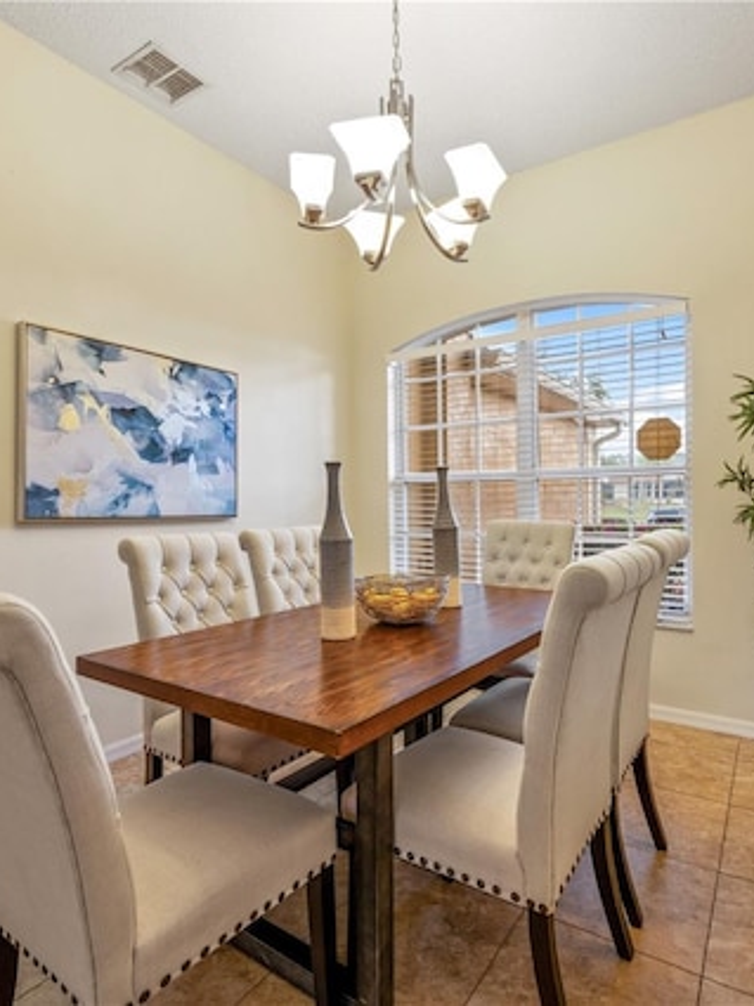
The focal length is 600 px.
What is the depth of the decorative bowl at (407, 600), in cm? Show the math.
Edge pixels: (356, 595), (445, 595)
Actual size ≈ 26.9 cm
Apparent size = 445 - 356 = 89 px
Depth = focal length * actual size / apparent size = 600 * 26.9 / 89 = 181.3 cm
